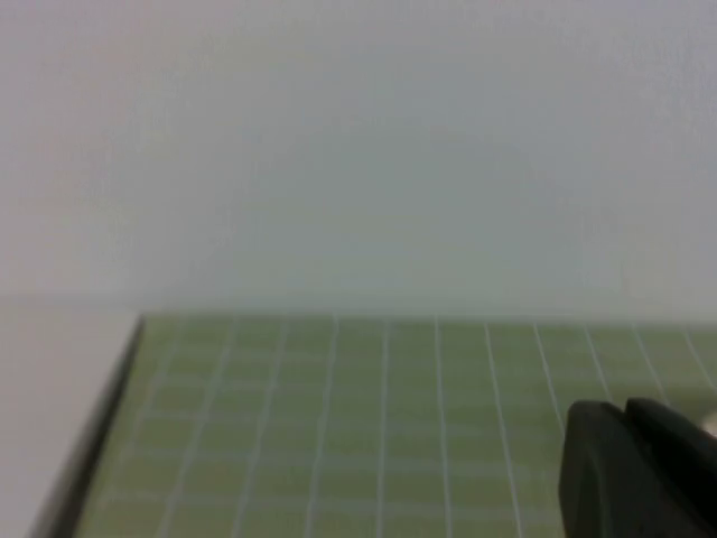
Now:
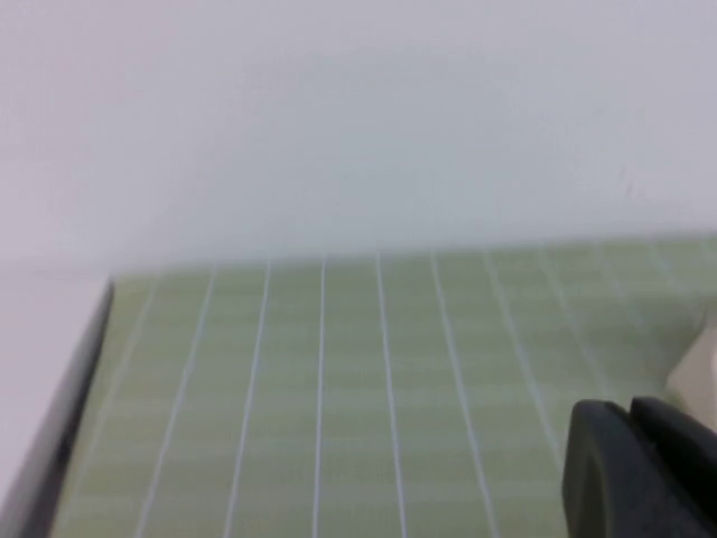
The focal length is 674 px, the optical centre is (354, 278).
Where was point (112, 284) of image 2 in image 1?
[143, 320]
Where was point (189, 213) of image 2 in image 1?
[218, 262]
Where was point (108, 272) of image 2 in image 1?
[138, 312]
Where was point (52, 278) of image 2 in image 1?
[88, 311]
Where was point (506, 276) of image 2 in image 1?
[501, 350]
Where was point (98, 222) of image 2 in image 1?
[133, 263]
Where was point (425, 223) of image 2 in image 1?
[431, 289]
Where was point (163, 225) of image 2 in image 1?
[192, 271]
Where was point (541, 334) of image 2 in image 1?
[526, 414]
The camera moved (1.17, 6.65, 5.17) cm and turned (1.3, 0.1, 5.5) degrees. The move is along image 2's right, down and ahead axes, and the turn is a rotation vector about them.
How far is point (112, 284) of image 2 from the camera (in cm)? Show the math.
In image 1: (143, 320)
Lens distortion: small
Without the rotation = (143, 320) rotated by (-1.3, -0.1, -5.5) degrees = (147, 356)
Shift in y = 356 - 284 = 72 px
Pixels from centre = 356 - 278 = 78 px
Depth = (focal length * move down - pixels from centre * move ahead) / shift = (674 * 6.65 - 78 * 5.17) / 72 = (4482.1 - 403.26) / 72 = 4078.84 / 72 = 56.7 cm
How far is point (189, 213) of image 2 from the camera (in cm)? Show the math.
In image 1: (218, 262)
Lens distortion: small
Without the rotation = (218, 262) rotated by (-1.3, -0.1, -5.5) degrees = (217, 290)
Shift in y = 290 - 213 = 77 px
Pixels from centre = 290 - 278 = 12 px
Depth = (focal length * move down - pixels from centre * move ahead) / shift = (674 * 6.65 - 12 * 5.17) / 77 = (4482.1 - 62.04) / 77 = 4420.06 / 77 = 57.4 cm
